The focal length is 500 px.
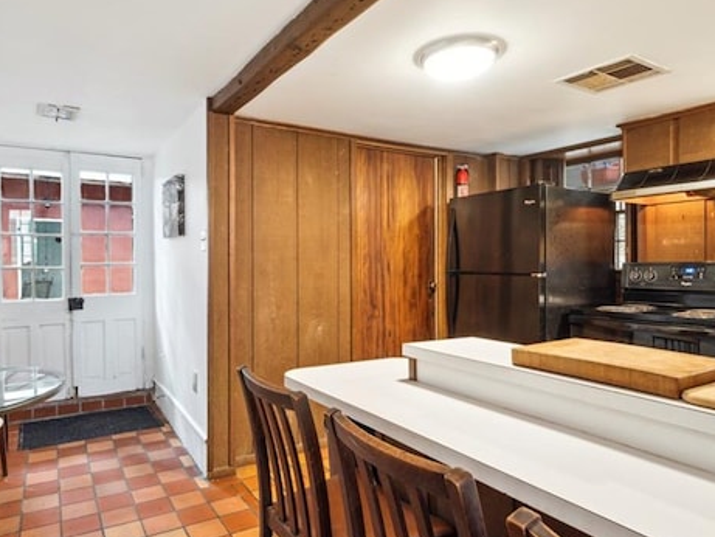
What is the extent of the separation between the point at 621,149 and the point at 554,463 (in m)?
3.37

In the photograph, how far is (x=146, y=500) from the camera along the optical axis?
2623mm

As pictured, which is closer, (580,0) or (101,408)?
(580,0)

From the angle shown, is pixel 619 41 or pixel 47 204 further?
pixel 47 204

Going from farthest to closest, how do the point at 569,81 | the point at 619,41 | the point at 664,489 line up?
the point at 569,81, the point at 619,41, the point at 664,489

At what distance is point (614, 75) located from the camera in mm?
2564

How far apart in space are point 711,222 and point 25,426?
490 centimetres

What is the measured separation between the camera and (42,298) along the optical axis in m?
3.96

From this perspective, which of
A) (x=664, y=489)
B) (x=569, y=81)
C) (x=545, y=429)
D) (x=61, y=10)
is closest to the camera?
(x=664, y=489)

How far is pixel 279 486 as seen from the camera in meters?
1.46

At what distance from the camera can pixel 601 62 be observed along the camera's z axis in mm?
2407

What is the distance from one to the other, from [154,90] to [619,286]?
3309mm

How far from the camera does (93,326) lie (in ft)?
13.6

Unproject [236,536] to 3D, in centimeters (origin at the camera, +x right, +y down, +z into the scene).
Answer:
(-57, 124, 231)

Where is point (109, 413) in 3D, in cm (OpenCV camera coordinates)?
(-207, 120, 408)

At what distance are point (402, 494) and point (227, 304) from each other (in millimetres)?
1875

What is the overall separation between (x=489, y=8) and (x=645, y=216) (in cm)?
218

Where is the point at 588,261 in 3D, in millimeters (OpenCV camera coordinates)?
(1556, -47, 3508)

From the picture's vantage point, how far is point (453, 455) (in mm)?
1128

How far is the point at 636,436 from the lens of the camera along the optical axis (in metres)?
1.15

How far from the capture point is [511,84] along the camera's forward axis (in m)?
2.69

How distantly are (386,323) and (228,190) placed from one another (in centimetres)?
157
